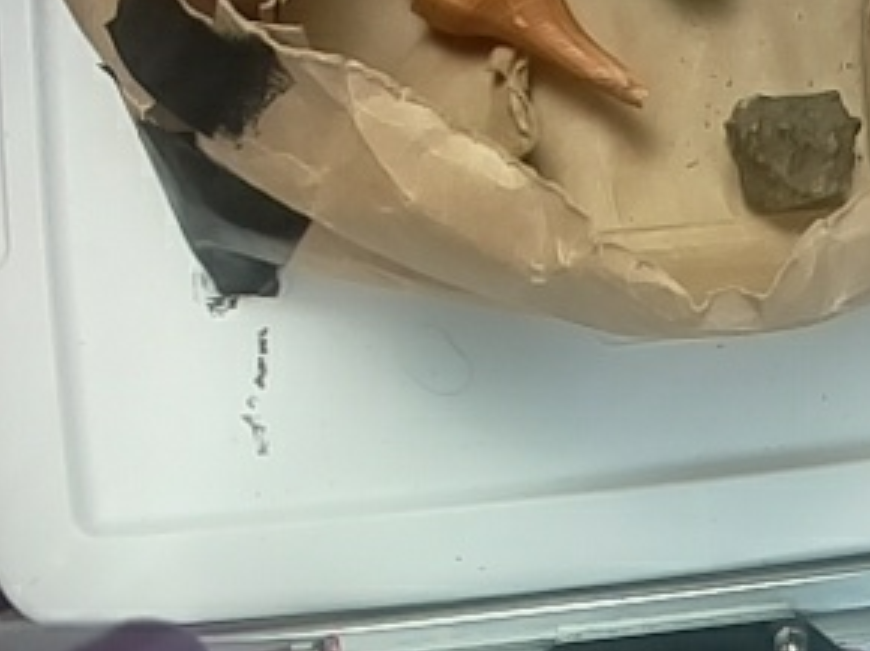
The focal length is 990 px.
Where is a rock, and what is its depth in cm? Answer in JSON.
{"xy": [790, 148], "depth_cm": 27.3}
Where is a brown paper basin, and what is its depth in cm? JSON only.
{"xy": [559, 244], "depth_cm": 16.2}
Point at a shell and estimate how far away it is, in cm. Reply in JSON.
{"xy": [511, 10], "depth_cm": 26.3}
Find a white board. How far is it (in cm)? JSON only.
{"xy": [652, 427], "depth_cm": 28.5}
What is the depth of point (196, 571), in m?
0.288
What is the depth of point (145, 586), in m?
0.288
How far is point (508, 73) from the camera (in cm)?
27.6
